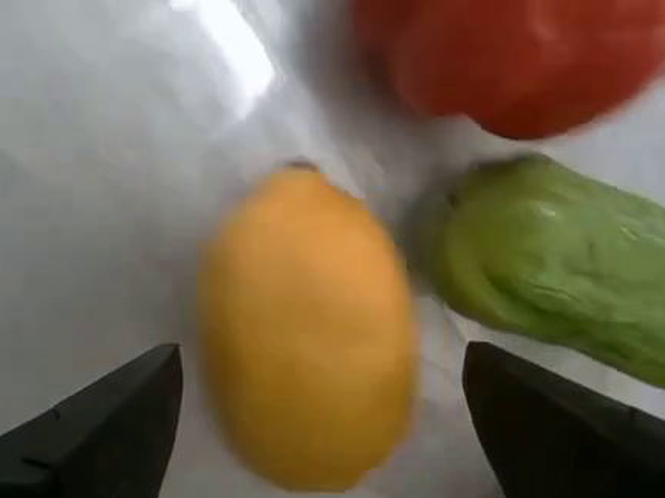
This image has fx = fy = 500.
Input: Copying the photo's arrangement of the red pepper seen at (535, 56) and the yellow lemon seen at (306, 348) onto a shelf, which side would the red pepper seen at (535, 56) occupy, right or left?
Output: Right.
Input: With columns numbered from the right edge, is the column shift that would bring the green pepper seen at (594, 294) to the centre positive or negative?
Output: Positive.
Input: Should a rope on the green pepper seen at (594, 294) be pulled leftwards to centre it in the frame?
Output: Yes.
Input: If this photo were flipped vertically, top to bottom, would the yellow lemon seen at (306, 348) be on the right or left side of the red pepper seen at (535, 56)?
Output: Left.
